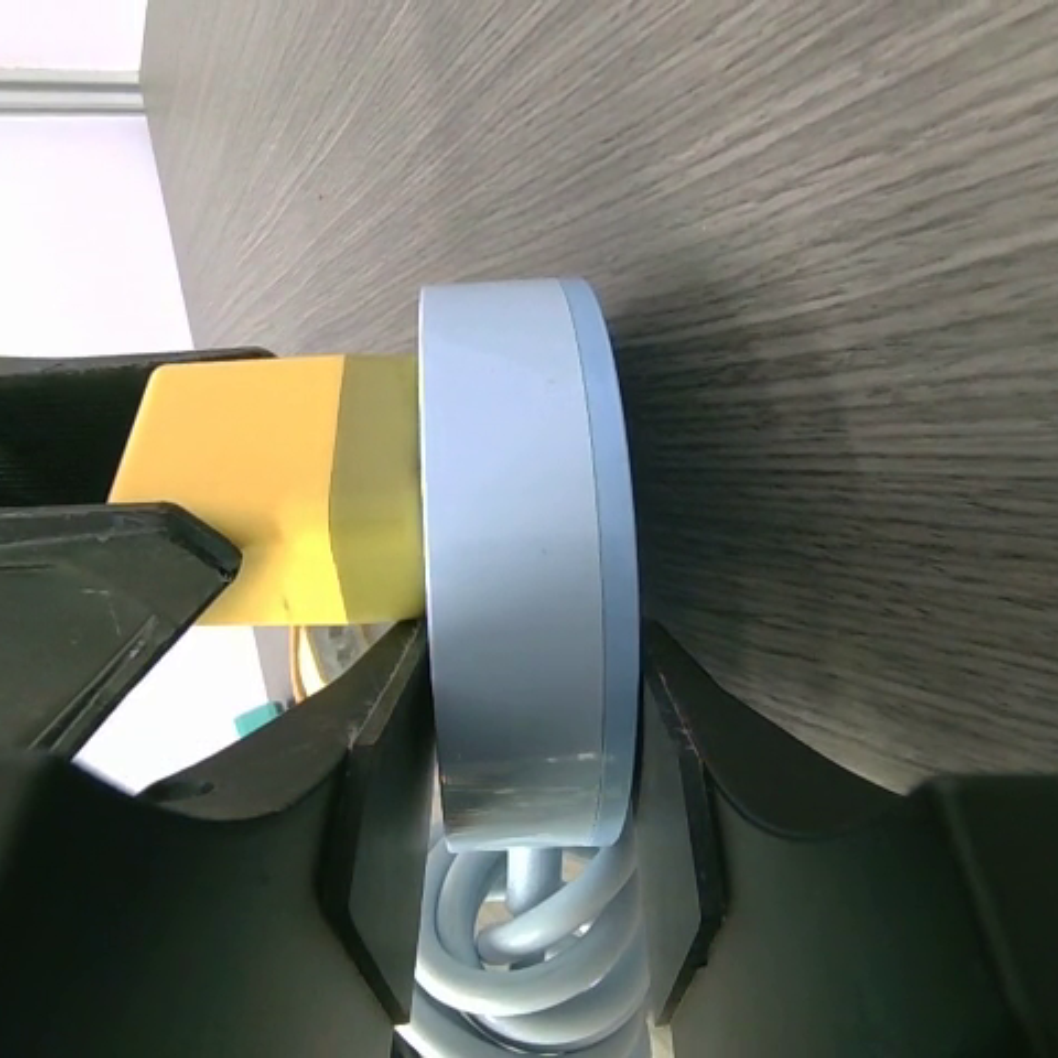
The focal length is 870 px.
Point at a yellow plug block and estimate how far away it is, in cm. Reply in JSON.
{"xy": [292, 452], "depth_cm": 12.8}
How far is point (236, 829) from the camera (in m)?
0.050
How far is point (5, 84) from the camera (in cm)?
72.6
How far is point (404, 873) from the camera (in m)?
0.106
